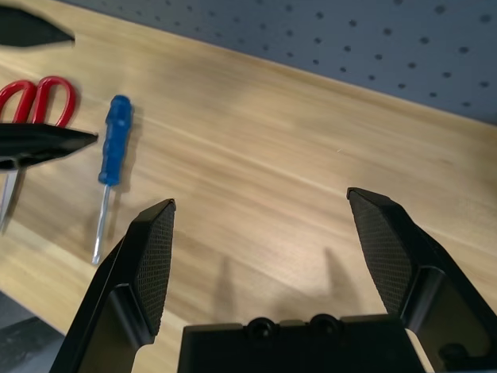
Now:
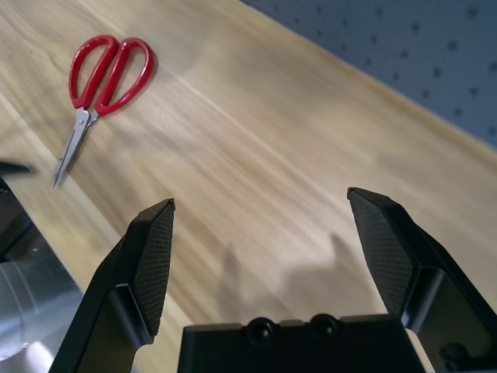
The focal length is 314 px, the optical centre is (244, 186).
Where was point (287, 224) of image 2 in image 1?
[239, 200]
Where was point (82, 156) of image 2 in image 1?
[23, 198]
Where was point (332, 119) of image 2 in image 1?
[252, 104]
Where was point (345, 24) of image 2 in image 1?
[241, 23]
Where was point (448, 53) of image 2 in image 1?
[324, 26]
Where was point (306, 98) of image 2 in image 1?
[225, 92]
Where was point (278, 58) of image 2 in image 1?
[192, 65]
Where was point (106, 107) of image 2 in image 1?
hidden
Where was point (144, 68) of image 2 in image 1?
[67, 102]
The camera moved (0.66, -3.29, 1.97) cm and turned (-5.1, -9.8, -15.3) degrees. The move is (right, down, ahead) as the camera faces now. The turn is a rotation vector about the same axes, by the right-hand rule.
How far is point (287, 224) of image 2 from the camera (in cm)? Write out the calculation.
Match in image 1: (239, 200)
Lens distortion: small
With the camera's turn undone = (239, 200) rotated by (5.1, 9.8, 15.3) degrees = (293, 178)
Disparity in y = 178 − 224 = -46 px
Pixels from centre = 178 − 186 = -8 px
Depth = (focal length × move down − pixels from centre × move ahead) ÷ disparity = (314 × (-3.29) − (-8) × 1.97) ÷ (-46) = (-1033.06 − (-15.76)) ÷ (-46) = -1017.3 ÷ (-46) = 22.1 cm
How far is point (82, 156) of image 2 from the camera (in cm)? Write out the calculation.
Match in image 1: (23, 198)
Lens distortion: small
With the camera's turn undone = (23, 198) rotated by (5.1, 9.8, 15.3) degrees = (101, 124)
Disparity in y = 124 − 156 = -32 px
Pixels from centre = 124 − 186 = -62 px
Depth = (focal length × move down − pixels from centre × move ahead) ÷ disparity = (314 × (-3.29) − (-62) × 1.97) ÷ (-32) = (-1033.06 − (-122.14)) ÷ (-32) = -910.92 ÷ (-32) = 28.5 cm
